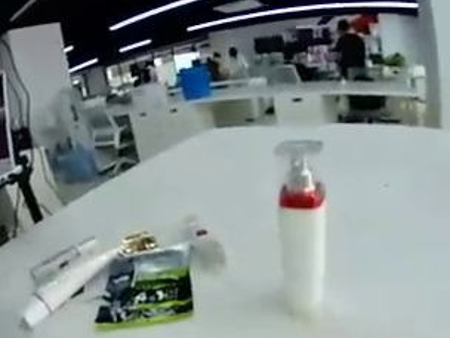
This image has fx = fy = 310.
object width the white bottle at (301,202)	3.9 centimeters.
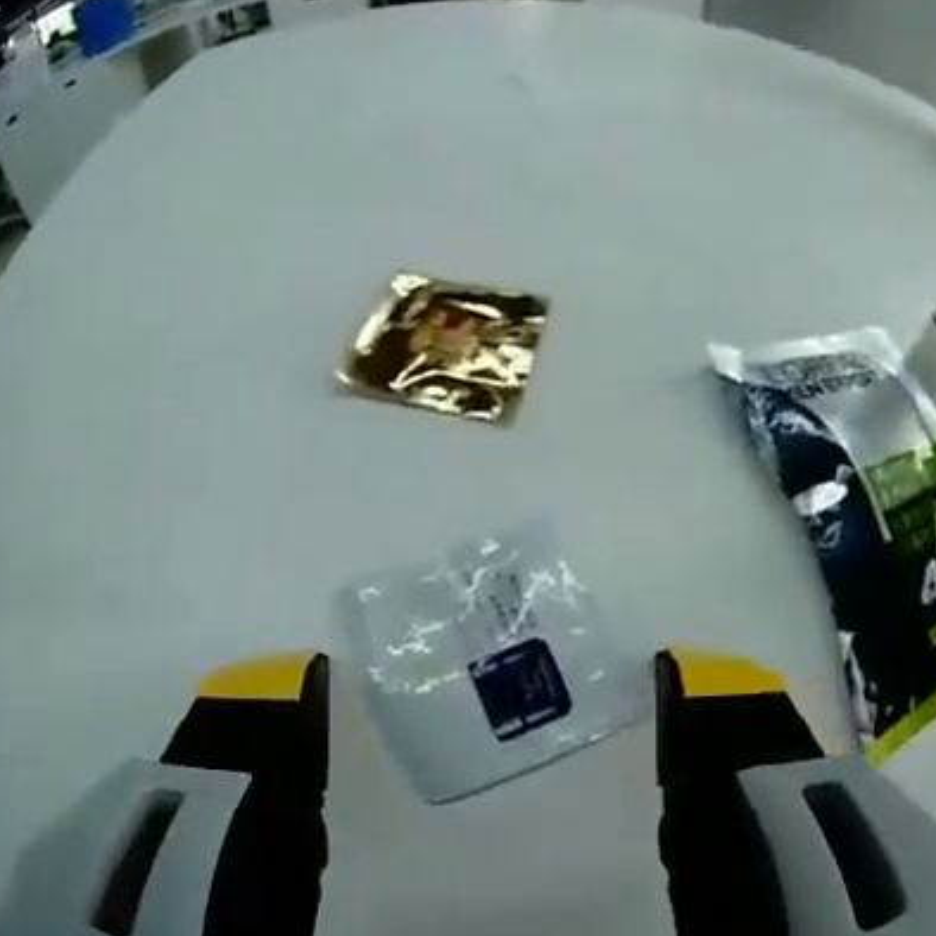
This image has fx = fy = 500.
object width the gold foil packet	6.3 centimeters.
